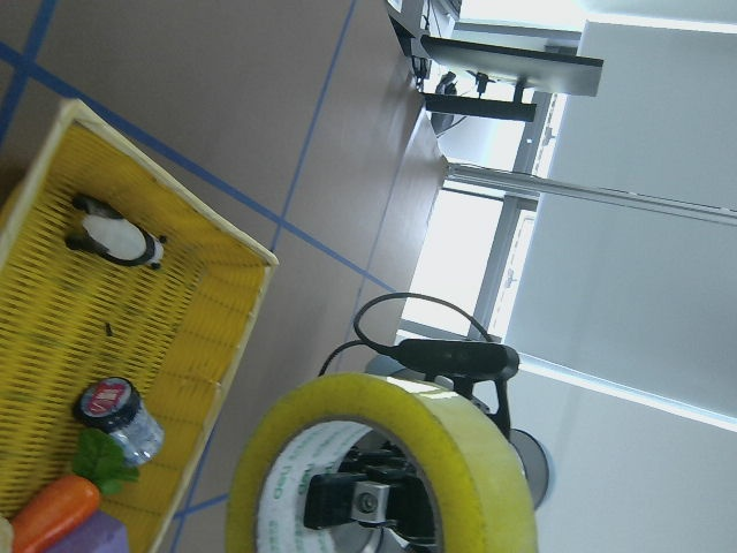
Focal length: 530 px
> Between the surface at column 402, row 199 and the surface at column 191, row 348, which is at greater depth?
The surface at column 402, row 199.
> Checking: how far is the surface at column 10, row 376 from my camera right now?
Approx. 398 mm.
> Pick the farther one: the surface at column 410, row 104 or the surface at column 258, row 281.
The surface at column 410, row 104.
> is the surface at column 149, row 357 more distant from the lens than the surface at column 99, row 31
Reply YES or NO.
YES.
